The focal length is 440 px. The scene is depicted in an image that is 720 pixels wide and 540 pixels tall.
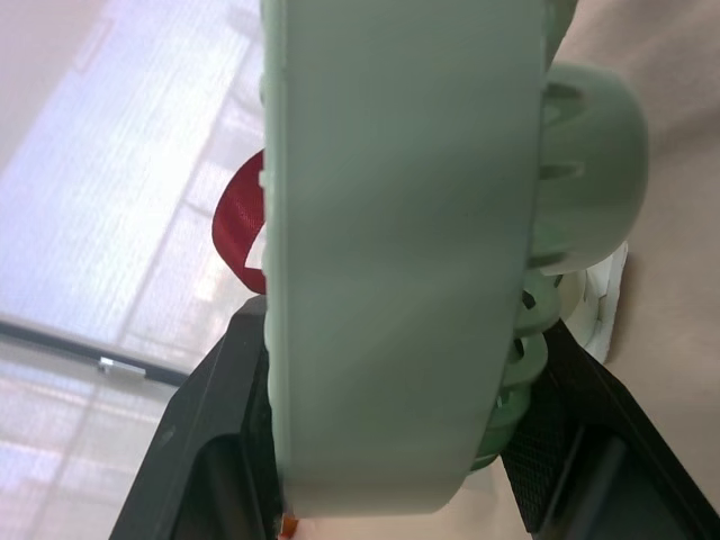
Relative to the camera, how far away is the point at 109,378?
2.429 feet

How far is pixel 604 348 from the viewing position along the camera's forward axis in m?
0.21

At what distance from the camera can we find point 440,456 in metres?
0.06

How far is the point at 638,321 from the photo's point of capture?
0.684 feet

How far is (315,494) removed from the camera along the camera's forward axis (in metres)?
0.06

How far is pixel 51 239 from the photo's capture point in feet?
2.42

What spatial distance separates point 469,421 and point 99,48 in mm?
966

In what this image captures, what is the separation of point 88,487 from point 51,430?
110 mm

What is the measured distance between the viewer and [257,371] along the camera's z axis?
0.06 metres

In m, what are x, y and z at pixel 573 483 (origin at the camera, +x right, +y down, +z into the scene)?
(0.030, 0.030, 0.062)

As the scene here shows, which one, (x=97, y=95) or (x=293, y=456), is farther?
(x=97, y=95)

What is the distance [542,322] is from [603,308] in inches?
7.20

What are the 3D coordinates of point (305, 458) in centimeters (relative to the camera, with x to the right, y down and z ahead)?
(-0.8, 2.5, 5.9)

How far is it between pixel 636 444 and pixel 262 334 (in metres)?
0.05

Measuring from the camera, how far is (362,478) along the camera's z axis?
0.201ft

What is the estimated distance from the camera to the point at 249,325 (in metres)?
0.07

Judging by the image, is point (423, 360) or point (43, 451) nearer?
point (423, 360)

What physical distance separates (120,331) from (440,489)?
0.82 metres

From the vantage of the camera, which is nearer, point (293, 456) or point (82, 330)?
point (293, 456)

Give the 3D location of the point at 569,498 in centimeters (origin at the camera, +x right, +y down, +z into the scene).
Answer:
(3.0, 3.3, 6.3)

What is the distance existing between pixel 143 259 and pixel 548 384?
83.3cm
